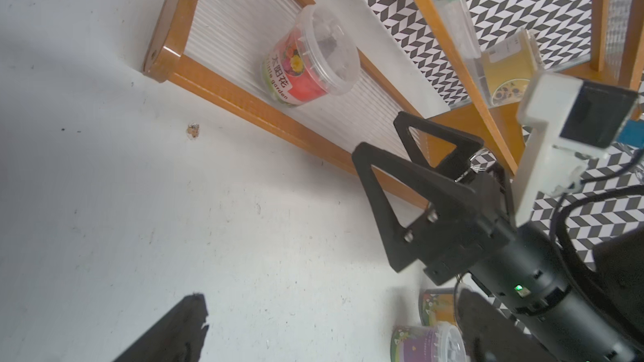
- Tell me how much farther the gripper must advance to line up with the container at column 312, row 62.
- Approx. 15 cm.
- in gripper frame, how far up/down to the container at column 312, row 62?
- 5 cm up.
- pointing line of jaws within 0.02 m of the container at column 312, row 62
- No.
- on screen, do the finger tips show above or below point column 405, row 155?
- Below.
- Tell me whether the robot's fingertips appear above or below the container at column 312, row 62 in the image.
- Below.
